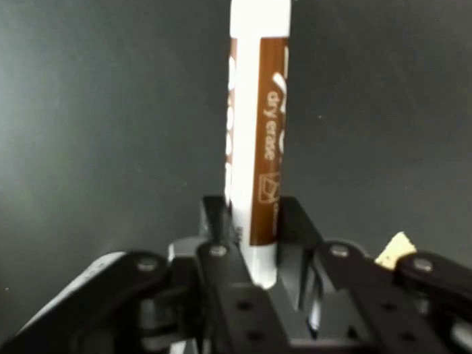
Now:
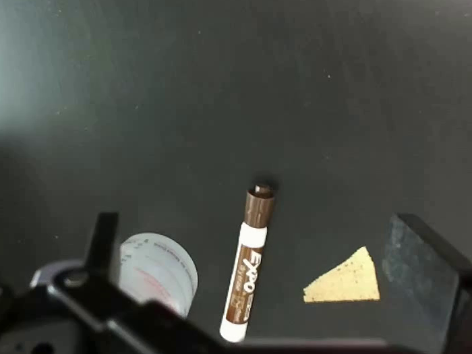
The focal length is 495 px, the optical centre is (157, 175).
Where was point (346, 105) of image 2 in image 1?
[332, 35]
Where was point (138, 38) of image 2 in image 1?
[35, 9]
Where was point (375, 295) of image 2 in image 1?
hidden
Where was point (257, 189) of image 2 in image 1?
hidden
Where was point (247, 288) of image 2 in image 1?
hidden
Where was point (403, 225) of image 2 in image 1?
on the gripper
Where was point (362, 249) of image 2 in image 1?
[399, 237]
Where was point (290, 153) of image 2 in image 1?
hidden
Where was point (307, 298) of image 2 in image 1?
hidden
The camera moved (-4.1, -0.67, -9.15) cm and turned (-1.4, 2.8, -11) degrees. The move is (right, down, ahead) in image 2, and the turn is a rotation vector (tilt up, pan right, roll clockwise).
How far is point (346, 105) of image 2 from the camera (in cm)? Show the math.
Match in image 1: (332, 35)
Lens distortion: small
Without the rotation = (332, 35) rotated by (1.4, -2.8, 11) degrees = (331, 58)
Shift in y = 58 - 105 = -47 px
Pixels from centre = 58 - 175 = -117 px
Depth = (focal length × move down - pixels from centre × move ahead) / shift = (495 × (-0.67) - (-117) × (-9.15)) / (-47) = (-331.65 - 1070.55) / (-47) = -1402.2 / (-47) = 29.8 cm
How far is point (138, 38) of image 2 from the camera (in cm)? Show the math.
Match in image 1: (35, 9)
Lens distortion: small
Without the rotation = (35, 9) rotated by (1.4, -2.8, 11) degrees = (44, -30)
Shift in x = 44 - 138 = -94 px
Pixels from centre = 44 - 157 = -113 px
Depth = (focal length × move right - pixels from centre × move ahead) / shift = (495 × (-4.1) - (-113) × (-9.15)) / (-94) = (-2029.5 - 1033.95) / (-94) = -3063.45 / (-94) = 32.6 cm
